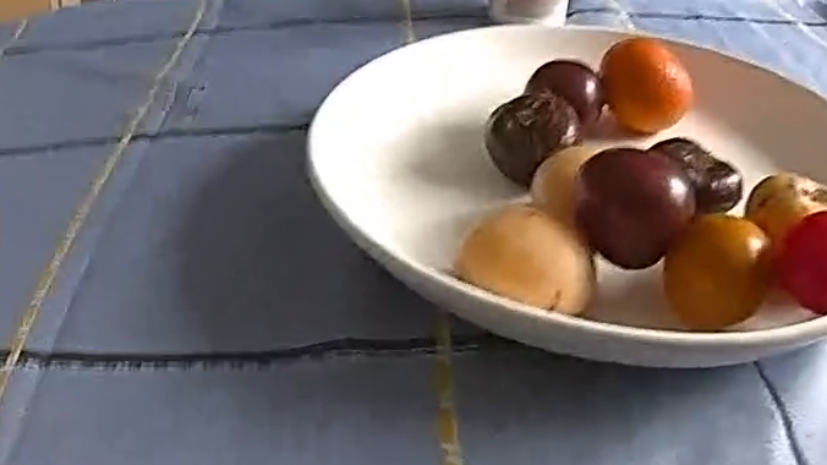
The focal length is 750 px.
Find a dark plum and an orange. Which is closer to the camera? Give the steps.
Dark plum: at (637, 207), depth ≈ 23.0 cm
Orange: at (646, 85), depth ≈ 33.1 cm
Comparison: 23.0 < 33.1
Answer: dark plum
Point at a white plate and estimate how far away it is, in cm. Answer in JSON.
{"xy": [399, 91], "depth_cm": 34.8}
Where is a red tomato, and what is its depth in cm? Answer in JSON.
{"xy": [823, 262], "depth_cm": 21.3}
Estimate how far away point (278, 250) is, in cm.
29.3
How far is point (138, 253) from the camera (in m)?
0.292
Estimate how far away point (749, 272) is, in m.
0.223
